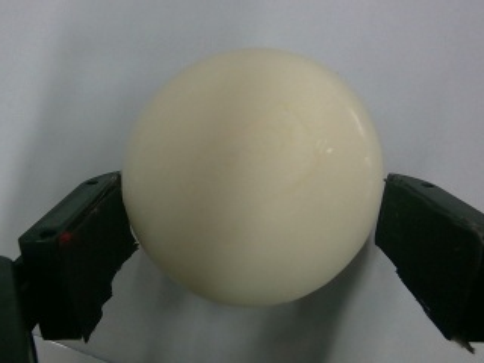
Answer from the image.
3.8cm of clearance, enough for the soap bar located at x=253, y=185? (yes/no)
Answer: No.
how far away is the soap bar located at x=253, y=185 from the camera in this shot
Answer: About 3.0in.
